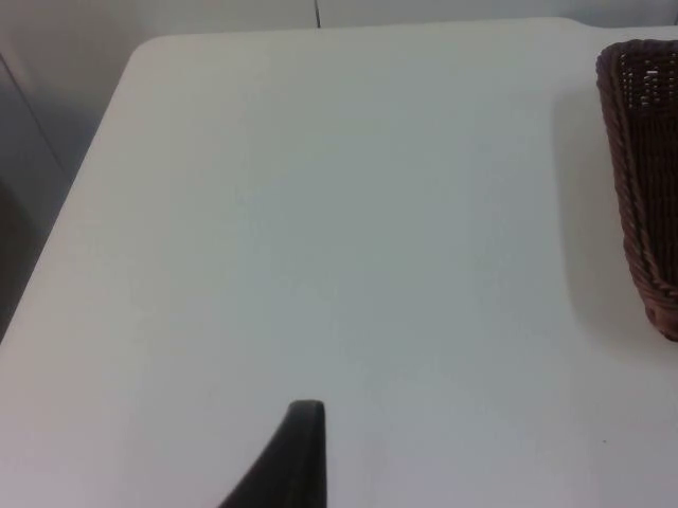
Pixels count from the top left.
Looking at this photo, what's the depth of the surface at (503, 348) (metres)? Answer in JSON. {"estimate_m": 0.46}
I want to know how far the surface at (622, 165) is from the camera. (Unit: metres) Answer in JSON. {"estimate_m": 0.46}
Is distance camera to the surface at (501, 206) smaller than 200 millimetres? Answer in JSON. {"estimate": false}
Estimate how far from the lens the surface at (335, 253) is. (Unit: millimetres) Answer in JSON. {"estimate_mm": 526}
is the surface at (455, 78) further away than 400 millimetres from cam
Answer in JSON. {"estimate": true}
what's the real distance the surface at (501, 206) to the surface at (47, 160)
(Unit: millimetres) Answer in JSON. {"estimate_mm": 673}
